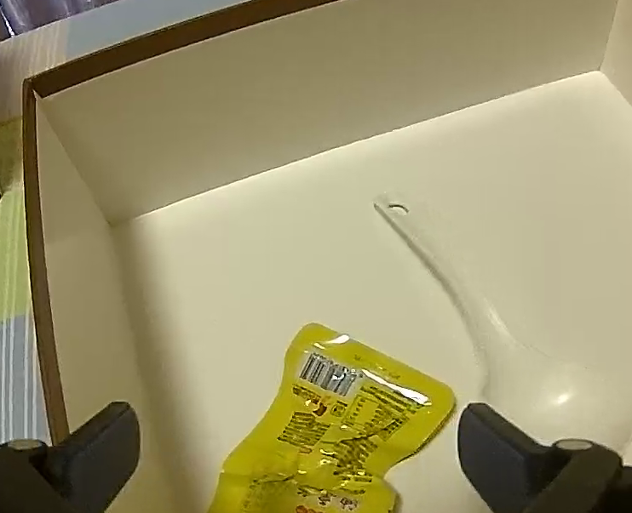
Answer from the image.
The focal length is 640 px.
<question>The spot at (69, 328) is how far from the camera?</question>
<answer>21.7 cm.</answer>
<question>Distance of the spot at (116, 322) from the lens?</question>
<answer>28.9 cm.</answer>
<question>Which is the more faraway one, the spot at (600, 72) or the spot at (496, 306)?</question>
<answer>The spot at (600, 72).</answer>
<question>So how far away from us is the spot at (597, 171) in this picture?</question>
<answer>34.7 cm.</answer>
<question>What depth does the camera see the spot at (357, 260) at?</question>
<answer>32.9 cm.</answer>
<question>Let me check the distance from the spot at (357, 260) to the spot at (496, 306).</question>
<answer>7.5 cm.</answer>
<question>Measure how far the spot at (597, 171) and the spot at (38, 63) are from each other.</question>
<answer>41.5 cm.</answer>
